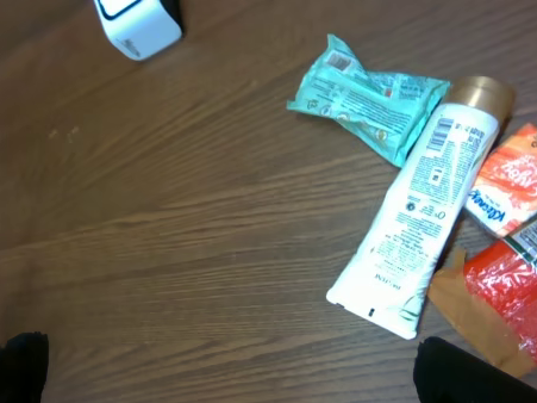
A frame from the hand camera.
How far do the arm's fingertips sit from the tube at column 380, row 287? The fingertips are 244 millimeters from the tube.
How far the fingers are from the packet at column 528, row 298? My estimate: 260 millimeters.
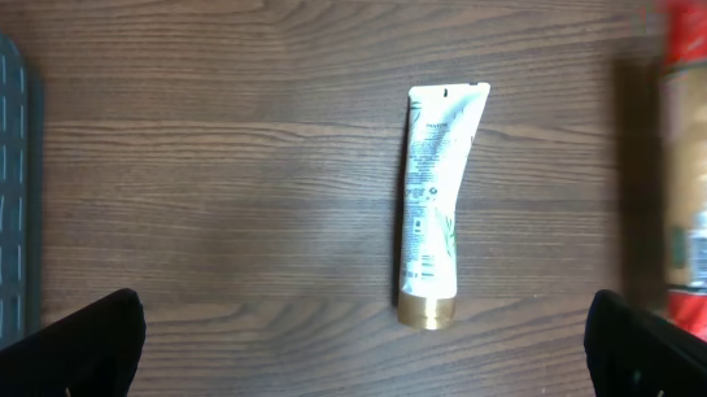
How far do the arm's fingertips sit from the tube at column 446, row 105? The fingertips are 302 millimeters from the tube.
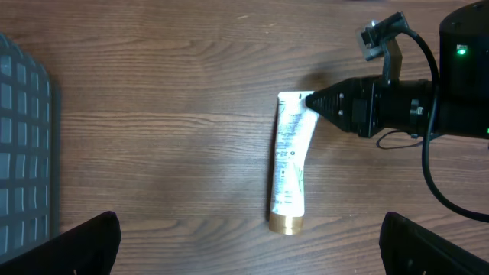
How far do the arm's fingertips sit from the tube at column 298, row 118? The fingertips are 284 millimeters from the tube.
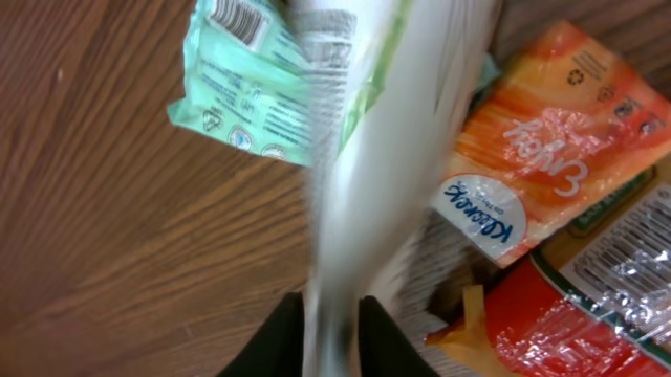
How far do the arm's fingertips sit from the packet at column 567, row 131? The fingertips are 96 millimeters from the packet at column 567, row 131.
